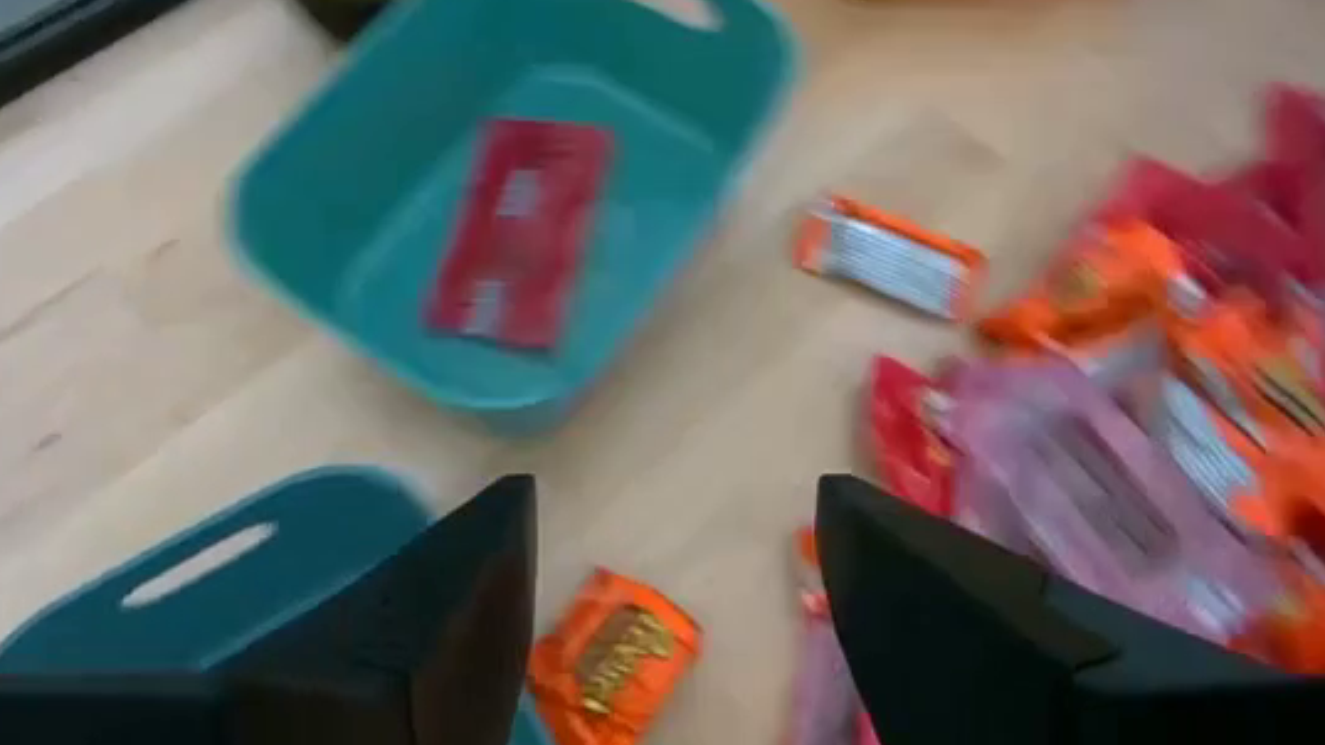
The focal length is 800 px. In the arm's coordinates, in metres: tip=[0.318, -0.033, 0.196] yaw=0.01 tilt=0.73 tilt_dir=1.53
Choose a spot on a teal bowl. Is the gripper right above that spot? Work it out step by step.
Teal bowl: at (228, 576)
Where the gripper would land: (609, 625)
Error right in the image ≈ -0.128 m
Error up in the image ≈ 0.013 m
Image right, in the arm's axes = (cos(yaw), sin(yaw)) = (cos(0.01), sin(0.01)) = (1.000, 0.010)
Image up, in the arm's axes = (-sin(yaw), cos(yaw)) = (-0.010, 1.000)
Move = error right × image right + error up × image up = -0.128 × (1.000, 0.010) + 0.013 × (-0.010, 1.000) = (-0.128, 0.012) m
Target = tip + move = (0.318, -0.033) + (-0.128, 0.012) = (0.190, -0.021) m
Length of the move = √((-0.128)² + 0.012²) = 0.129 m
Lined up (within 0.02 m)? 0.129 ≥ 0.02, so no
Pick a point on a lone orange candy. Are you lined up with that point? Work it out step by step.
Lone orange candy: at (889, 257)
Where the gripper would land: (609, 625)
Error right in the image ≈ 0.122 m
Error up in the image ≈ 0.152 m
Image right, in the arm's axes = (cos(yaw), sin(yaw)) = (cos(0.01), sin(0.01)) = (1.000, 0.010)
Image up, in the arm's axes = (-sin(yaw), cos(yaw)) = (-0.010, 1.000)
Move = error right × image right + error up × image up = 0.122 × (1.000, 0.010) + 0.152 × (-0.010, 1.000) = (0.120, 0.153) m
Target = tip + move = (0.318, -0.033) + (0.120, 0.153) = (0.438, 0.120) m
Length of the move = √(0.120² + 0.153²) = 0.194 m
Lined up (within 0.02 m)? 0.194 ≥ 0.02, so no
